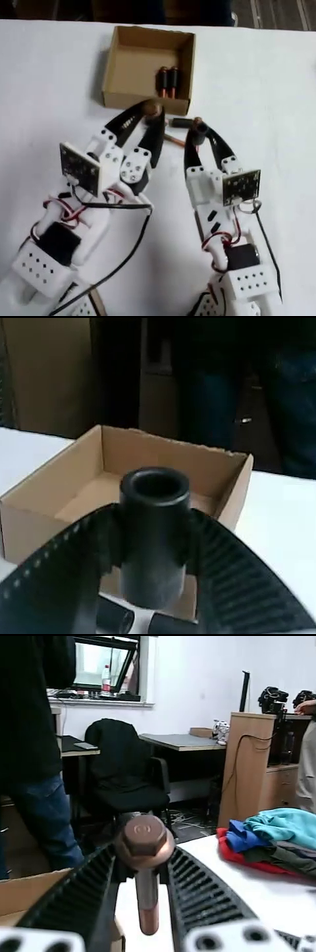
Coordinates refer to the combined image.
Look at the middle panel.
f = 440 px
**So how far away from us is the sleeve seen at x=155, y=535 in this picture? Report lengths in cm. A rough figure will do. Number only.**
12

**Compare the depth of the point at x=145, y=529 and the point at x=310, y=511. Which is farther?**
point at x=310, y=511

**Check whether the distance from the camera to the point at x=68, y=451 is below 100 centimeters. (Y/N)**
Y.

